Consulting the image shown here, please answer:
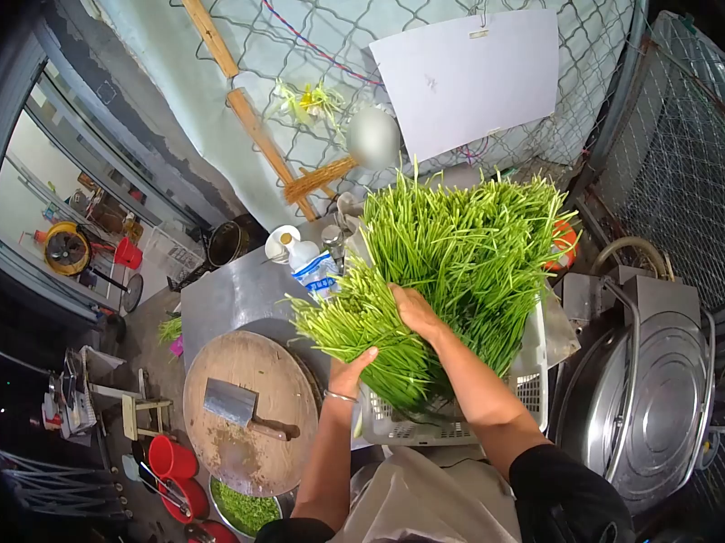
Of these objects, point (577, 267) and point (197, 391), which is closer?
point (197, 391)

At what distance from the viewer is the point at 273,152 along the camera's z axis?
733mm

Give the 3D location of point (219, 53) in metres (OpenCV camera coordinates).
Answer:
(-0.328, -0.483, 0.422)

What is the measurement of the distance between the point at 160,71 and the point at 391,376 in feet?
2.629

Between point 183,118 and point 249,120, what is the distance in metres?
0.188

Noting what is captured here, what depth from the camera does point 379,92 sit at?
26.37 inches

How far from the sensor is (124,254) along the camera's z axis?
1856 mm

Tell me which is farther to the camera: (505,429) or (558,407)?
(558,407)

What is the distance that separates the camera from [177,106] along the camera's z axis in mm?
442

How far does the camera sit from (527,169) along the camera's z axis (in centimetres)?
115.1

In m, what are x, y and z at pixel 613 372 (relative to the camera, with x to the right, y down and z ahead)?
(0.573, 0.240, 0.417)

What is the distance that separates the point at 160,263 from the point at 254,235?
75.3 centimetres

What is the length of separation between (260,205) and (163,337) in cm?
130.5

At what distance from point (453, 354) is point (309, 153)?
698 mm

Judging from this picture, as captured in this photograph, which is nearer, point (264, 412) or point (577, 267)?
point (264, 412)

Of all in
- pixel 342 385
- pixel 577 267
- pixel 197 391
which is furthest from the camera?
pixel 577 267

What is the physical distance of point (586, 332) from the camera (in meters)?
0.649

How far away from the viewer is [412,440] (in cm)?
43.9

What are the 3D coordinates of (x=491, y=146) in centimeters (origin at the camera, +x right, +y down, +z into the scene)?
(48.5, -47.4, 90.2)

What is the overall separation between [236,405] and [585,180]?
5.971ft

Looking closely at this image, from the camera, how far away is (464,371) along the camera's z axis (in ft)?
1.277

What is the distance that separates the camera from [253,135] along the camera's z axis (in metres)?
0.654

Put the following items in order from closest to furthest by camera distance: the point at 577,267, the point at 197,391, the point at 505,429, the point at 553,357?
the point at 505,429 → the point at 553,357 → the point at 197,391 → the point at 577,267
